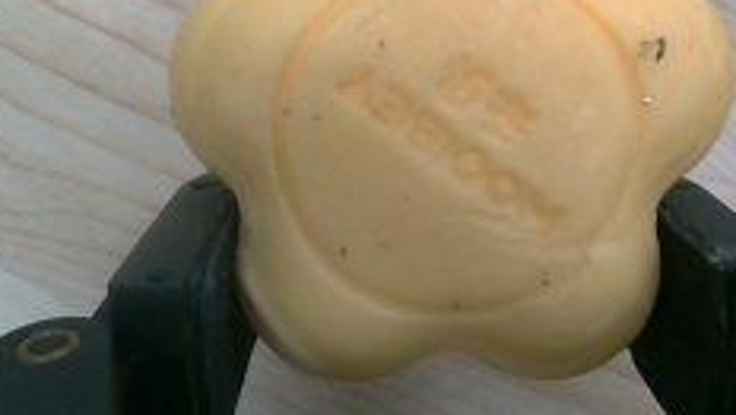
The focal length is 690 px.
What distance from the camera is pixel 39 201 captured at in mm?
135

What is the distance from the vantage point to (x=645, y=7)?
7.0 cm

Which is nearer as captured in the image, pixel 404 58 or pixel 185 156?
pixel 404 58

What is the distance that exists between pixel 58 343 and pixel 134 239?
6.9 centimetres

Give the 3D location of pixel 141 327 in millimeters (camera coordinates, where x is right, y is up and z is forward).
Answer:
(-22, -12, 69)

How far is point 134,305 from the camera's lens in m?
0.068

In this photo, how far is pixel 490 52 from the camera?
67 mm

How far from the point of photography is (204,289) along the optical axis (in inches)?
2.78

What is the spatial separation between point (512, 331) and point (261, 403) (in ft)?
0.266

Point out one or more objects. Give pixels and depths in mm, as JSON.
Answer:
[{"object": "flower-shaped soap", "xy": [452, 109], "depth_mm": 68}]

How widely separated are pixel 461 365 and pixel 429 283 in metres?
0.073

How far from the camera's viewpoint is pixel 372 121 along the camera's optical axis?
0.069m

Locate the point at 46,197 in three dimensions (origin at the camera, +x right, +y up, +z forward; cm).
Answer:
(-6.2, 0.2, 13.5)

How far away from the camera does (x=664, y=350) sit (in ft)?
0.274

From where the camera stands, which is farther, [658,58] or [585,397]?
[585,397]

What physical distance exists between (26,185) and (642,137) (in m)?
0.114

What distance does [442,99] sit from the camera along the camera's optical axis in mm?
68
